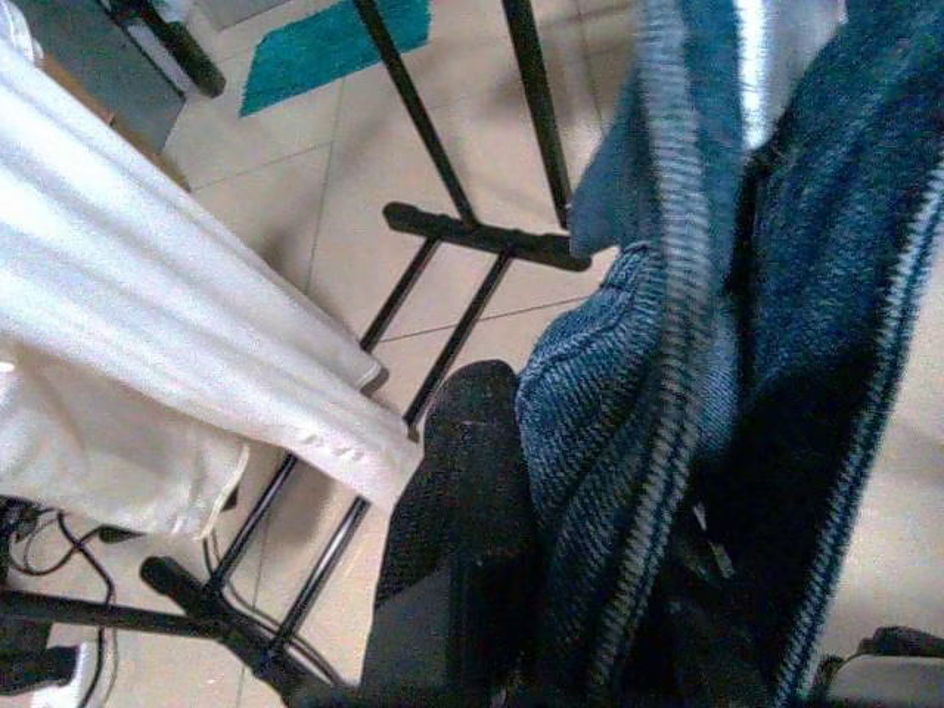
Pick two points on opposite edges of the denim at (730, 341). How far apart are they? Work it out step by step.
True size: about 3.4 cm
Endpoints: (588, 298), (894, 391)
Size in the image = sqrt((894 - 588)^2 + (391 - 298)^2) = 320 px
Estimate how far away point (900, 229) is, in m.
0.061
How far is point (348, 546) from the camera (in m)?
0.772
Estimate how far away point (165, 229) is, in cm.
55.9
